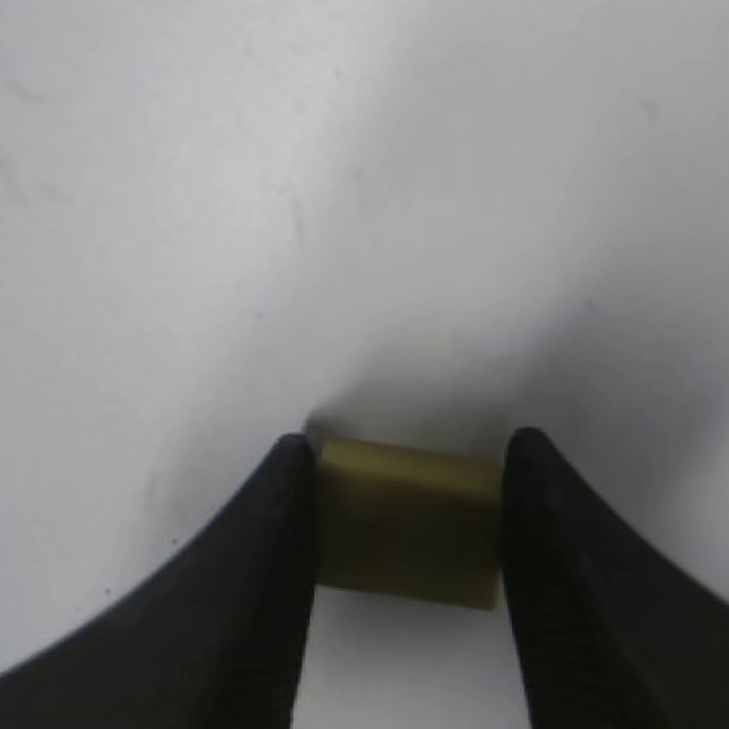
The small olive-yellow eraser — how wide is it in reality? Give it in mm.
Around 26 mm across.

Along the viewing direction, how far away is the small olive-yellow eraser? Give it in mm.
106 mm.

